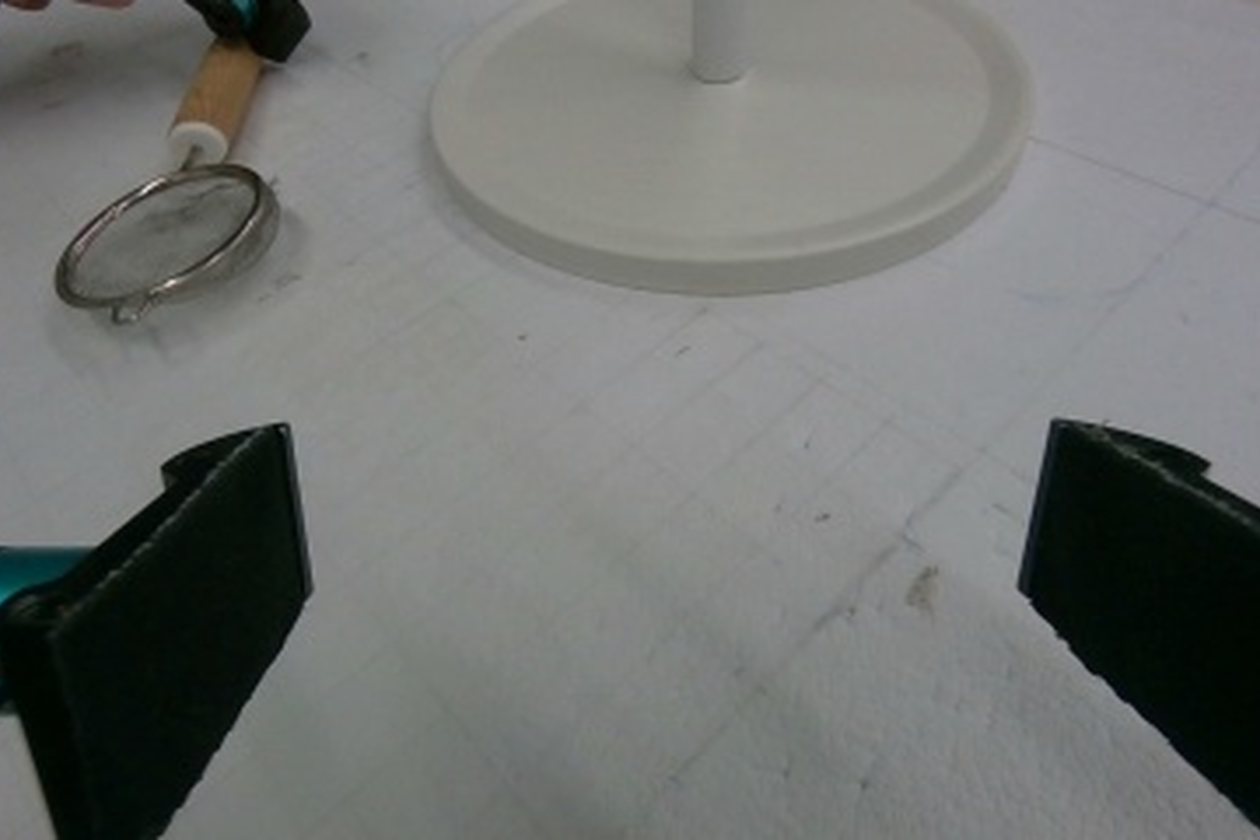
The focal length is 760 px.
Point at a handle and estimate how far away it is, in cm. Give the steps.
Position in the image: (218, 96)
Edges: (187, 91), (244, 117)
Span in pixels = sqrt((244 - 187)^2 + (117 - 91)^2) = 63 px
Physical span ≈ 2.3 cm
Depth = focal length * physical span / span in pixels = 760 * 2.3 / 63 = 27.7 cm
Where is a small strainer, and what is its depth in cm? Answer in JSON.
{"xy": [180, 236], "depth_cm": 26.1}
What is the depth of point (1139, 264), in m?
0.208
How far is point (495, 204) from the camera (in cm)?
23.6
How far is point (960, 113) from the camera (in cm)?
24.2
